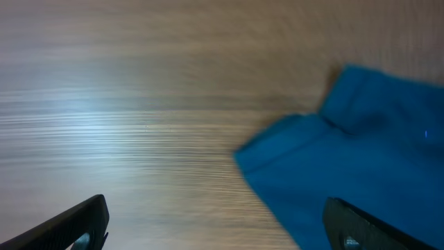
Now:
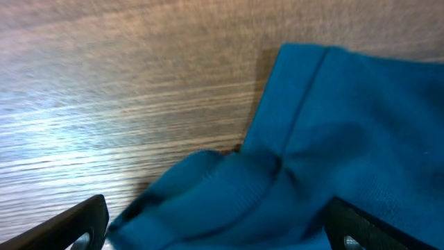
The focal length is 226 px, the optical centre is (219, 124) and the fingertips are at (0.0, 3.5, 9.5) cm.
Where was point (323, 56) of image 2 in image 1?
[368, 76]
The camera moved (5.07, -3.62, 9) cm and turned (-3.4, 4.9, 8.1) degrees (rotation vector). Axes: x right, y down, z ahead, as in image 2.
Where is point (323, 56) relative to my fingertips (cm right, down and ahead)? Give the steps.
In image 1: (368, 76)
Lens distortion: small, but the parallax is too slight for a reliable depth
Depth ~ 10.5 cm
Right of the camera = (x - centre x) * depth / focal length = (323 - 219) * 10.5 / 226 = 4.8 cm
Down from the camera = (y - centre y) * depth / focal length = (56 - 124) * 10.5 / 226 = -3.2 cm
Offset = (right, down, depth) - fingertips = (4.8, -3.2, 10.5) - (0.0, 3.5, 9.5) = (4.8, -6.7, 1.0) cm
Would closing now pinch that exact spot? no
